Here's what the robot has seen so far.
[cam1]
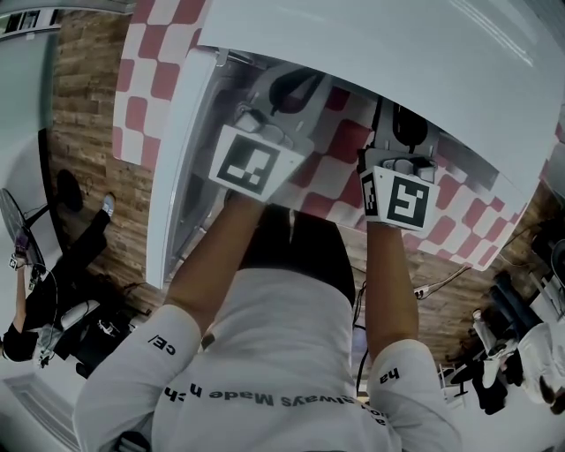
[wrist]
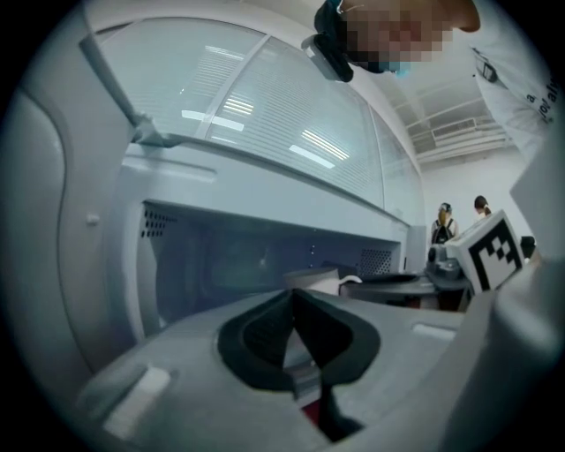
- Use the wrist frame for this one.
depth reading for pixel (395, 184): 112.0 cm.
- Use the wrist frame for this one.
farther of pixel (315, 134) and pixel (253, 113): Pixel (315, 134).
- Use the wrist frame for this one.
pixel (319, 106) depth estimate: 67.0 cm.
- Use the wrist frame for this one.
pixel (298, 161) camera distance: 55.7 cm.
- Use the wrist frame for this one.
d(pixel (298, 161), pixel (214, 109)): 41.3 cm.
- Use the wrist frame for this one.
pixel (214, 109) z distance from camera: 38.5 cm.
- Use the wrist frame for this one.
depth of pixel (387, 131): 122.9 cm.
